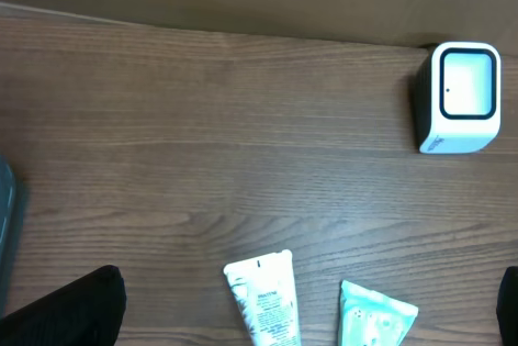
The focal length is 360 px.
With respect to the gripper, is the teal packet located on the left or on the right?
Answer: Right, as far as I can tell.
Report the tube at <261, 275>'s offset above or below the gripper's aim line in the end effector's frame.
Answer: It's 0.209 meters down in the gripper's frame.
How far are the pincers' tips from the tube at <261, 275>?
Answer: Something like 0.307 meters.
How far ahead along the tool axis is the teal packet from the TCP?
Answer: Approximately 0.202 meters.
